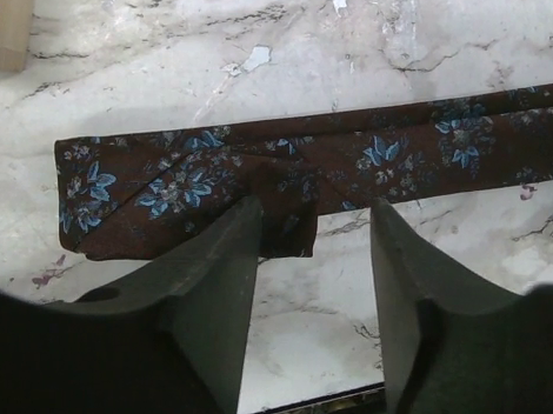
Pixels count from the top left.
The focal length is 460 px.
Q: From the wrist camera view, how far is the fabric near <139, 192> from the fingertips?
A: 5 cm
